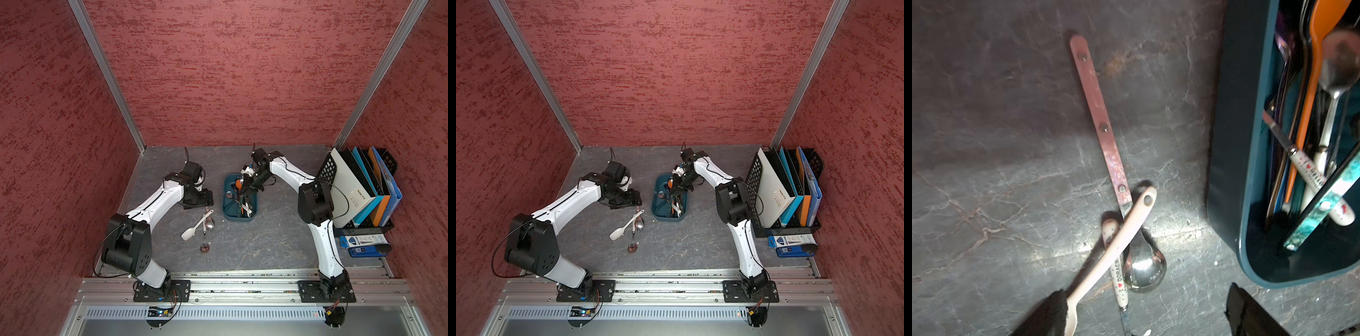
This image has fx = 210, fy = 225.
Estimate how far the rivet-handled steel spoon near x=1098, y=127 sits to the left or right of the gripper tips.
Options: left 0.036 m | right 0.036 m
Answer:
left 0.036 m
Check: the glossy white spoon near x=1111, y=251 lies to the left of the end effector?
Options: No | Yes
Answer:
Yes
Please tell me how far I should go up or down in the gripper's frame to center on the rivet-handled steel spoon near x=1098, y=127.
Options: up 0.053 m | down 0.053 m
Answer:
up 0.053 m
